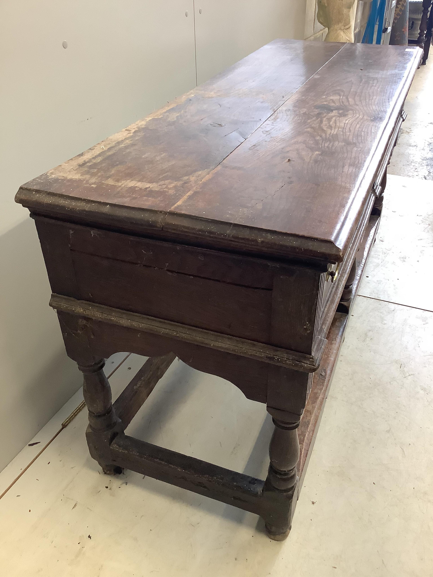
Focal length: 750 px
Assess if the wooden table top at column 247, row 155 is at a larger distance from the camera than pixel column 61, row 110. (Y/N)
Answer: N
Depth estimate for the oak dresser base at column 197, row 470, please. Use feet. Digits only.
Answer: 5.0
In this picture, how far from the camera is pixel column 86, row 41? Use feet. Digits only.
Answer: 5.4
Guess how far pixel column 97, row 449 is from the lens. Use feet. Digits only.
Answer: 5.3
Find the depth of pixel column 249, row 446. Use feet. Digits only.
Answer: 5.7
